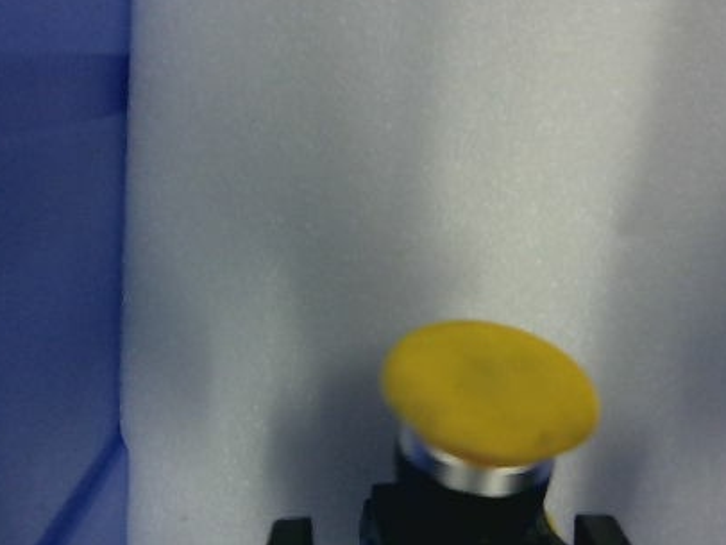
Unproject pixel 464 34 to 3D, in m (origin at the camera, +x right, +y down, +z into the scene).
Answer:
(0.020, -0.048, 0.165)

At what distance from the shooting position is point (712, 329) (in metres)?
0.182

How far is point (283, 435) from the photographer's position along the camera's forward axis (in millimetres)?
187

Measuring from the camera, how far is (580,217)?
175 mm

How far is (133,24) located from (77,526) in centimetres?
10.1

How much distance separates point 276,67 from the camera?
6.55 inches

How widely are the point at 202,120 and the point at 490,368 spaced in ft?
0.248

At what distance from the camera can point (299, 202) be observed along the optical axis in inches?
6.83

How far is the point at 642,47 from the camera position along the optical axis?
0.546 ft

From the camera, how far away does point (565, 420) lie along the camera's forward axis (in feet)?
0.475

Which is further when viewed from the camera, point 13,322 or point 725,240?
point 725,240

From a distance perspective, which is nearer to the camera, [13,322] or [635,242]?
[13,322]

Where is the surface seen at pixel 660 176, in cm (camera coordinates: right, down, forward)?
(6.3, -2.0, 17.3)

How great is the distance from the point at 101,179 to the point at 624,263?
0.110 metres

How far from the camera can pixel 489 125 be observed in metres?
0.170

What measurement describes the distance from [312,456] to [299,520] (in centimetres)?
3.6

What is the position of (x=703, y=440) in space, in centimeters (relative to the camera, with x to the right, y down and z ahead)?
(7.8, 3.9, 18.9)

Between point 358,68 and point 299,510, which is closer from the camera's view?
point 358,68

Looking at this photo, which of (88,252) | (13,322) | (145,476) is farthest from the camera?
(145,476)

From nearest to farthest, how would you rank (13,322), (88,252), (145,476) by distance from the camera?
1. (13,322)
2. (88,252)
3. (145,476)

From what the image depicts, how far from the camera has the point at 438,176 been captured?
17.3cm

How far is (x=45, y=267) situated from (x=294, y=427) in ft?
0.224

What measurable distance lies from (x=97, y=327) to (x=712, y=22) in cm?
13.8
